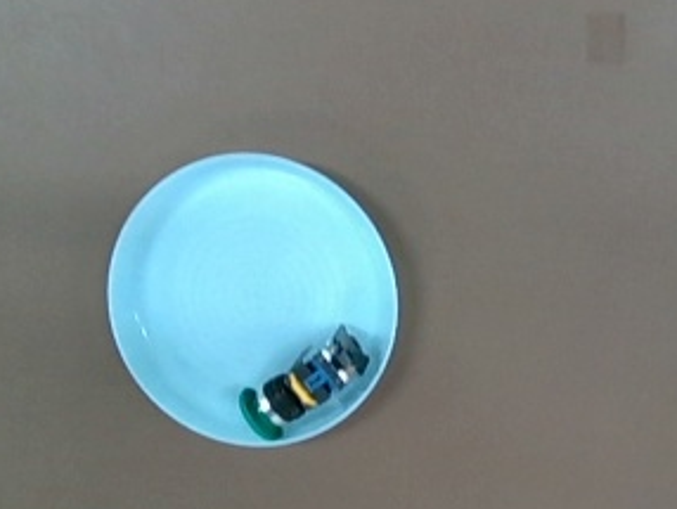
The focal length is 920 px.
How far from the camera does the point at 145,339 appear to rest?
603 mm

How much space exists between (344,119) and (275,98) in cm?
4.5

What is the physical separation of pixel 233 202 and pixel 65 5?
0.161 metres

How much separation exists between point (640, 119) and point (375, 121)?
159mm

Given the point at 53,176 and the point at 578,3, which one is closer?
the point at 578,3

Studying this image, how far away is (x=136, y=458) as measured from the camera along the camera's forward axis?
625 mm

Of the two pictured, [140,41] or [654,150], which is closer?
[654,150]

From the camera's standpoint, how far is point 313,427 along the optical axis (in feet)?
1.881

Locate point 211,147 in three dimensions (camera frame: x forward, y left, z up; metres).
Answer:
(0.583, 0.078, 0.067)

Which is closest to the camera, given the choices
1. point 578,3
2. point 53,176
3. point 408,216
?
point 578,3

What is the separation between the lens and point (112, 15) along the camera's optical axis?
58.3 cm

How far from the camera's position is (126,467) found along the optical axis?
2.061 feet

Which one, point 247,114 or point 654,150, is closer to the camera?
point 654,150

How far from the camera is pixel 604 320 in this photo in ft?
1.798

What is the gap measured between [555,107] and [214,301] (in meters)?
0.245

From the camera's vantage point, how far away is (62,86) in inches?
23.50

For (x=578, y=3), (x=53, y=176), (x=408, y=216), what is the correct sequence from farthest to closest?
(x=53, y=176), (x=408, y=216), (x=578, y=3)

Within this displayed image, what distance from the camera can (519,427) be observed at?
1.866 feet

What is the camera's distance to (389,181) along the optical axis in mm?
563

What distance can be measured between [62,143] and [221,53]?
0.120 m

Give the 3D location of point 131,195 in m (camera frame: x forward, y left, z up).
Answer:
(0.599, 0.130, 0.038)

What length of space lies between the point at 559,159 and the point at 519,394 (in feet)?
0.484

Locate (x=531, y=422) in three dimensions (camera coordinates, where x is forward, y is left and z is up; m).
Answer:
(0.567, -0.121, -0.105)
